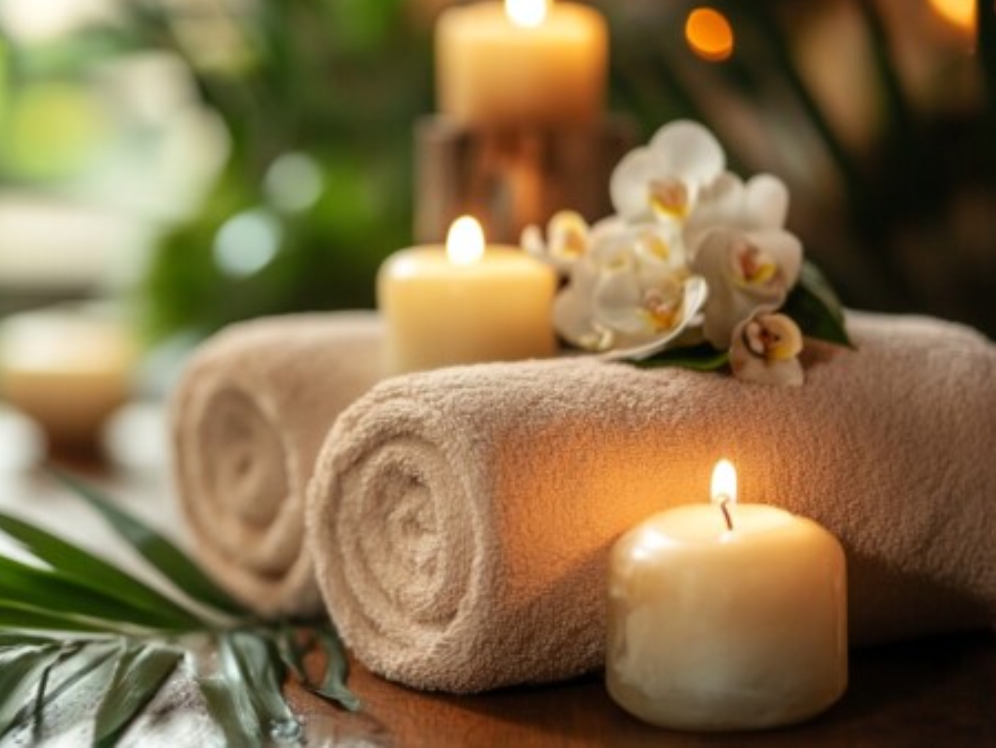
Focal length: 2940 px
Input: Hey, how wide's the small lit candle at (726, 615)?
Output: 70 mm
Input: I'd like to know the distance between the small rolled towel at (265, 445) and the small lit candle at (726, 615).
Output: 210 mm
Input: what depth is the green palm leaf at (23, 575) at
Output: 924 mm
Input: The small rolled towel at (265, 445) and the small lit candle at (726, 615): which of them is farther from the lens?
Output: the small rolled towel
